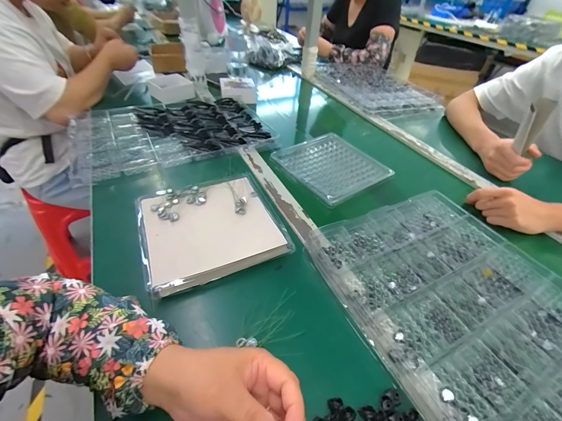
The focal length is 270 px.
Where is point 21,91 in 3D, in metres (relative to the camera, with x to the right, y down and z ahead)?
(-0.653, -0.299, 0.702)

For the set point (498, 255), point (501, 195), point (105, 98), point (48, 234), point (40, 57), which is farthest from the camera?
point (48, 234)

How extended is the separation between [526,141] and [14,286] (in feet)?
2.812

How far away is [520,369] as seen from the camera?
31.1 cm

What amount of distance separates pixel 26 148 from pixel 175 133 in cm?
54.3

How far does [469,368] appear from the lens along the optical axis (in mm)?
300

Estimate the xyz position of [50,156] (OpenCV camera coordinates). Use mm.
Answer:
(-718, -168, 867)

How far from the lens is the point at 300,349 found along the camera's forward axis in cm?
32.1

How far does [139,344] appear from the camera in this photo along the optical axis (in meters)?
0.242

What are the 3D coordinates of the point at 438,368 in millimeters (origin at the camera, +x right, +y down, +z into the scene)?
(176, 176, 298)

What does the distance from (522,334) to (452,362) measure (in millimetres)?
130

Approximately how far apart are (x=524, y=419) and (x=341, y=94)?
99.3cm

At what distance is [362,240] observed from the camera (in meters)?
0.439

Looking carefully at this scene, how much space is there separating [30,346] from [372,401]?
1.087 ft

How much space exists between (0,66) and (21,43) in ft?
0.244

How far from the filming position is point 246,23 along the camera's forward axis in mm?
2127

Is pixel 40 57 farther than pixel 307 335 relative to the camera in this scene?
Yes

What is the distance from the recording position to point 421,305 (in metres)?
0.358

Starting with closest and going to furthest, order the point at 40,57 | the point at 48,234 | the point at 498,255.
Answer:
the point at 498,255
the point at 40,57
the point at 48,234

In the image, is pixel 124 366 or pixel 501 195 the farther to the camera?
pixel 501 195

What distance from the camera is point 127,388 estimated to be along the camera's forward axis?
0.744 feet

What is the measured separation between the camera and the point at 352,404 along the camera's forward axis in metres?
0.284

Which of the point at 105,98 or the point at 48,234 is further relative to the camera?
the point at 48,234
